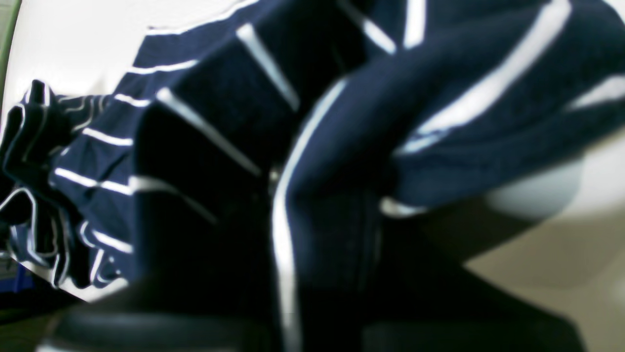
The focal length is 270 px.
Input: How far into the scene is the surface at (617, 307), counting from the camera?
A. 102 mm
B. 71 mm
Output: B
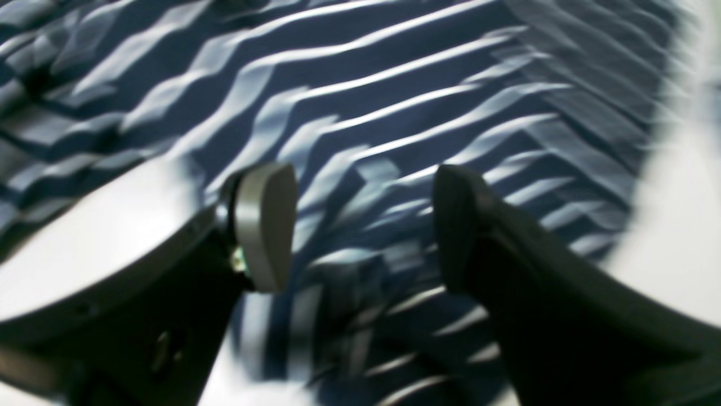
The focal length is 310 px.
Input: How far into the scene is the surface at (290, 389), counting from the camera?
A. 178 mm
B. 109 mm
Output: A
